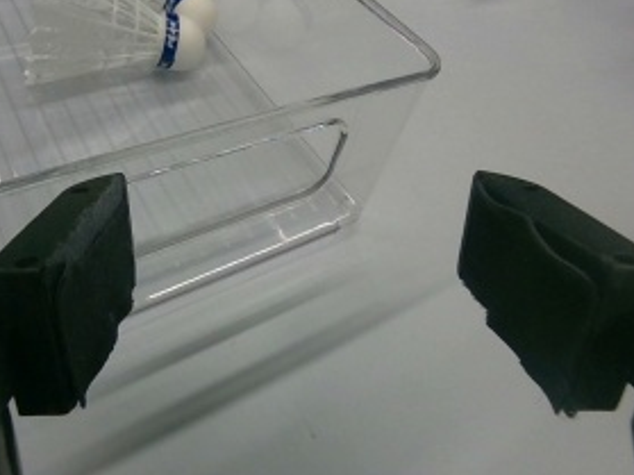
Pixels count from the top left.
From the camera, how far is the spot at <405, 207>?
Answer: 225 millimeters.
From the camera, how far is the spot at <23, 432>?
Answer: 135 millimeters.
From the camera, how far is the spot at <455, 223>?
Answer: 226 millimeters.
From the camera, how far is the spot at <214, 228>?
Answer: 191 millimeters.
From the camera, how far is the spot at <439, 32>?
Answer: 330 millimeters.
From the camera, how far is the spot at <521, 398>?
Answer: 183 millimeters.
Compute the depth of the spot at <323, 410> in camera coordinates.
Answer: 162 millimeters.
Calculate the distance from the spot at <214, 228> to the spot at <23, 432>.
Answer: 94 millimeters.
